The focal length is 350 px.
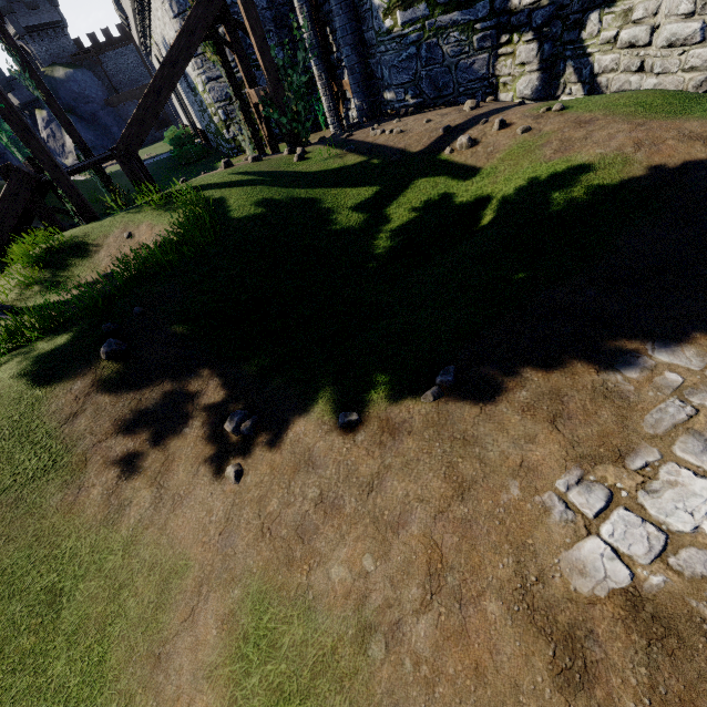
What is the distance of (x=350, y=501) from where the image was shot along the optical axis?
9.20ft

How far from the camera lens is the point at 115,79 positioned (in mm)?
49431

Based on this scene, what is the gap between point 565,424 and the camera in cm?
271

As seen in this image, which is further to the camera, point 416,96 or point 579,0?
point 416,96

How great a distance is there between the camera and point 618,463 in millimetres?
2404

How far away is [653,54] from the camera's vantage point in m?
6.67

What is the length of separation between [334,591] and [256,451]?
156 cm

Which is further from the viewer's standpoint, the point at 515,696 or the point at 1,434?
the point at 1,434

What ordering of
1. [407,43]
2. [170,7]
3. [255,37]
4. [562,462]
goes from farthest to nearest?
[170,7]
[407,43]
[255,37]
[562,462]

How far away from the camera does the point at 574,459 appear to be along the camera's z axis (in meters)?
2.50

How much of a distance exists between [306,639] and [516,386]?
2.47 m

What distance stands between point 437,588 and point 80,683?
9.03 feet

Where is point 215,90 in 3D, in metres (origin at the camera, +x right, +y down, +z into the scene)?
(-6.91, -13.16, 17.76)

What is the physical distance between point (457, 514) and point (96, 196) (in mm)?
23388

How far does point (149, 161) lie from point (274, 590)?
130ft

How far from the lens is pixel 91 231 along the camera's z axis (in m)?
8.64

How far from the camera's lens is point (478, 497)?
8.28ft

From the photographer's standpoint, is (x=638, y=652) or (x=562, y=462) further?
(x=562, y=462)

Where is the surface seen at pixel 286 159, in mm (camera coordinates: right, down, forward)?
(-1776, -5138, 9387)

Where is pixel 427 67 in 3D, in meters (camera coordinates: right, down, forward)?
(2.10, -8.18, 10.15)

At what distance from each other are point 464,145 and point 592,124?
205 centimetres

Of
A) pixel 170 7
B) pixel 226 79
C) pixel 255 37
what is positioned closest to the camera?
pixel 255 37

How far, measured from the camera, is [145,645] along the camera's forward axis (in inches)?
105
